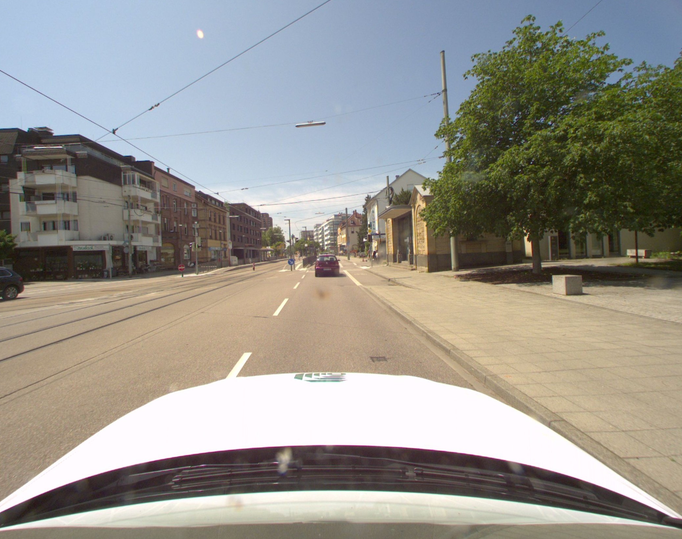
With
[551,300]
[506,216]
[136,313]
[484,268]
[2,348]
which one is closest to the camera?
[2,348]

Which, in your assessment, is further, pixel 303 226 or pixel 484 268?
pixel 303 226

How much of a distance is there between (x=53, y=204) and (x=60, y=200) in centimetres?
68

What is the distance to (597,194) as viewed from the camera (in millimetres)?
10157

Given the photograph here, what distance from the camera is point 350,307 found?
8.74 metres

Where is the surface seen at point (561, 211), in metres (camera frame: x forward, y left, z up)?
(10.86, -7.10, 1.88)

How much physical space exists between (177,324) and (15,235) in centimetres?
3099

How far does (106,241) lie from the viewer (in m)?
29.8

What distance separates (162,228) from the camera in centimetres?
4367

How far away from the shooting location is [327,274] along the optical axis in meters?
22.0

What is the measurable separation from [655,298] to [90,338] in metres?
12.3

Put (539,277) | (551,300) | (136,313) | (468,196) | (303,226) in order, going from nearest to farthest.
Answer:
(551,300) → (136,313) → (468,196) → (539,277) → (303,226)

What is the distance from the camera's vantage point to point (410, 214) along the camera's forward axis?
2305 centimetres

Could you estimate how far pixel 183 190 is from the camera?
50201mm

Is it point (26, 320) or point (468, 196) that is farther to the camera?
point (468, 196)

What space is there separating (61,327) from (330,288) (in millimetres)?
8637

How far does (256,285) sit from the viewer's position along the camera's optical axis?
15.9m

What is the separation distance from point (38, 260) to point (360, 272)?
31621 millimetres

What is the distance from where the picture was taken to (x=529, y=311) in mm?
7077

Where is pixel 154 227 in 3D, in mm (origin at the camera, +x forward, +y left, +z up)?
(41227, 25567, 5705)

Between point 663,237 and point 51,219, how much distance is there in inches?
1917

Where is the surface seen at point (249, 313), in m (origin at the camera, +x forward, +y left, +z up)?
(8.06, 2.37, -1.10)

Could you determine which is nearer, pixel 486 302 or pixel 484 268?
pixel 486 302
